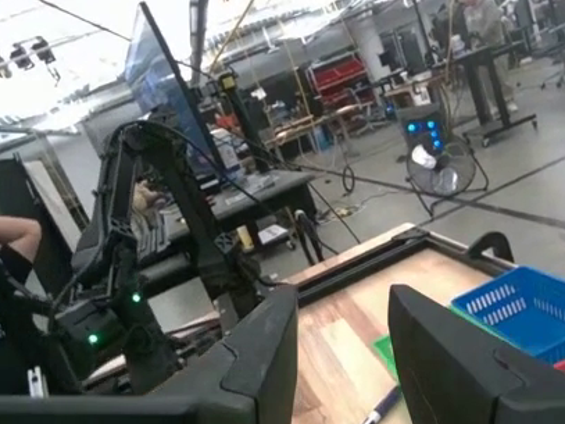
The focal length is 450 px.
Which is the closer of the two, the spot at pixel (42, 27) or the spot at pixel (562, 303)? the spot at pixel (562, 303)
Which is the closer of the two, the spot at pixel (418, 191) or the spot at pixel (540, 52)? the spot at pixel (418, 191)
Which is the closer of the two, the spot at pixel (164, 129) or the spot at pixel (145, 10)? the spot at pixel (164, 129)
